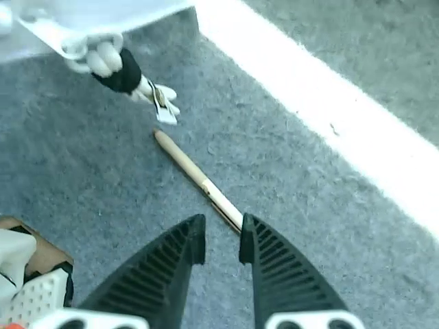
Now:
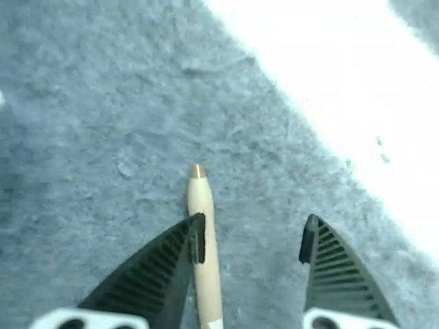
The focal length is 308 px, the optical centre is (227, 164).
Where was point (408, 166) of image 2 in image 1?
[349, 136]
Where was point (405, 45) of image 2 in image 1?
[337, 79]
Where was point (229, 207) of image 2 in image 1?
[263, 164]
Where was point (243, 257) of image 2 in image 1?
[272, 188]
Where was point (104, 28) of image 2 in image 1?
[199, 89]
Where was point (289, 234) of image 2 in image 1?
[293, 175]
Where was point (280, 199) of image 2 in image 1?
[287, 158]
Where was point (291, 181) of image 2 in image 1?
[291, 149]
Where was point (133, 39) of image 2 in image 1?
[212, 92]
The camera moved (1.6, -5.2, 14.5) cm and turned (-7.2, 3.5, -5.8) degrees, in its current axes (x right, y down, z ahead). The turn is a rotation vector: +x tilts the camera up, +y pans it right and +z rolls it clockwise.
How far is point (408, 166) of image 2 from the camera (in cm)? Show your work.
Same point in image 1: (349, 136)
Lens distortion: small
Corrected for the turn = (349, 136) rotated by (7.2, -3.5, 5.8) degrees = (334, 109)
Shift in x = 334 - 408 = -74 px
Pixels from centre = 334 - 227 = 107 px
Depth = (focal length · move right - pixels from centre · move ahead) / shift = (308 · 1.6 - 107 · 14.5) / (-74) = (492.8 - 1551.5) / (-74) = -1058.7 / (-74) = 14.3 cm
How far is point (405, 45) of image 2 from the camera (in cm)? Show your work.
Same point in image 1: (337, 79)
Lens distortion: small
Corrected for the turn = (337, 79) rotated by (7.2, -3.5, 5.8) degrees = (330, 49)
Shift in x = 330 - 405 = -75 px
Pixels from centre = 330 - 227 = 103 px
Depth = (focal length · move right - pixels from centre · move ahead) / shift = (308 · 1.6 - 103 · 14.5) / (-75) = (492.8 - 1493.5) / (-75) = -1000.7 / (-75) = 13.3 cm
